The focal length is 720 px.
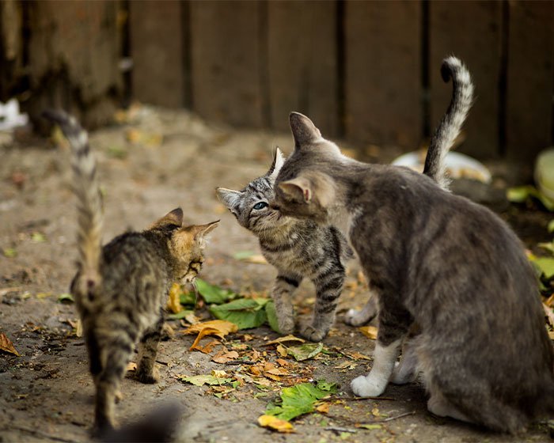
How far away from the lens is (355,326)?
17.5ft

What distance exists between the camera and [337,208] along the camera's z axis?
4176mm

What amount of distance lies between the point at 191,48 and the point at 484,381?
19.5ft

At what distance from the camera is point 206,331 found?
4.98 m

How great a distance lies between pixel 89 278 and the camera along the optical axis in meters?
3.62

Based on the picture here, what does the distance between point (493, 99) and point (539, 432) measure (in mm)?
4506

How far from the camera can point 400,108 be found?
26.7 feet

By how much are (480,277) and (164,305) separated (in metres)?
1.83

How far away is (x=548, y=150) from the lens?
7312mm

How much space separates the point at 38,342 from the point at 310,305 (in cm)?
208

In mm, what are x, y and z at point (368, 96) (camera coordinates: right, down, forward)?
(1040, -1418, 8211)

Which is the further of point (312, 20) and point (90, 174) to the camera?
point (312, 20)

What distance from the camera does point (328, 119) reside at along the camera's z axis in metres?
8.41

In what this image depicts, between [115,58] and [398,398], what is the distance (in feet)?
18.4

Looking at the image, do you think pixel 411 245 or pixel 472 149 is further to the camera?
pixel 472 149

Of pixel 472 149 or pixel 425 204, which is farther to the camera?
pixel 472 149

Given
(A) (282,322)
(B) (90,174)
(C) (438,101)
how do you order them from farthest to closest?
(C) (438,101) → (A) (282,322) → (B) (90,174)

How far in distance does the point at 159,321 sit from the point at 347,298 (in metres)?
2.01

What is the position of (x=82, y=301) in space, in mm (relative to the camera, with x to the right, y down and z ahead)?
(-993, 410, 3688)

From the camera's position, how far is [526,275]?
3850 mm

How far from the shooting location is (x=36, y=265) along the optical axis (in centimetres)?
603

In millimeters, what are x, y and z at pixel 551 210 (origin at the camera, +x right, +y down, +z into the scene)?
(2630, -102, 6922)

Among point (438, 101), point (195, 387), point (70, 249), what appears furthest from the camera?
point (438, 101)
